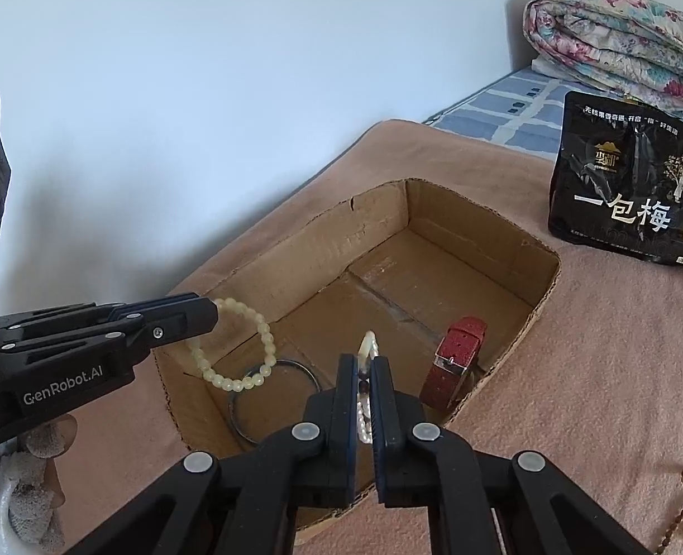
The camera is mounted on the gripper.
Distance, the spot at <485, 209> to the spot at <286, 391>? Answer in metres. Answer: Just about 0.206 metres.
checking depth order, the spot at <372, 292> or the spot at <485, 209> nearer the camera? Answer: The spot at <485, 209> is nearer the lens.
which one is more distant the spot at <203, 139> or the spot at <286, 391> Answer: The spot at <203, 139> is the more distant one.
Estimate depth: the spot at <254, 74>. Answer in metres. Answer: That's 0.337 metres.
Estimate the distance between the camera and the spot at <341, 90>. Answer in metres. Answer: 0.435 metres from the camera.
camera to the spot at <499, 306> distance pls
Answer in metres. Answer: 0.257 metres or so.
